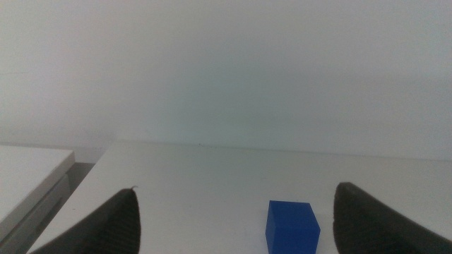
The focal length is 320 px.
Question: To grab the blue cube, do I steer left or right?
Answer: right

